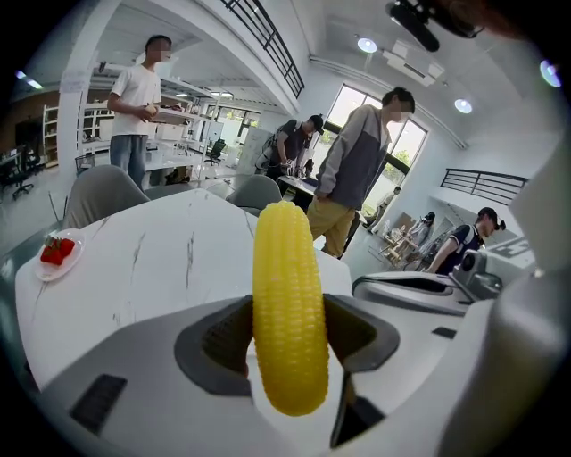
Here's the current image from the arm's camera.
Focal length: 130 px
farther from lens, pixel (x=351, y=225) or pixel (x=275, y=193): pixel (x=351, y=225)
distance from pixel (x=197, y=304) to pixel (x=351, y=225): 1.4 meters
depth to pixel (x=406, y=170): 3.6 meters
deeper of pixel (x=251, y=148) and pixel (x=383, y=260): pixel (x=251, y=148)
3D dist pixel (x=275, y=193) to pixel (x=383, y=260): 3.0 meters
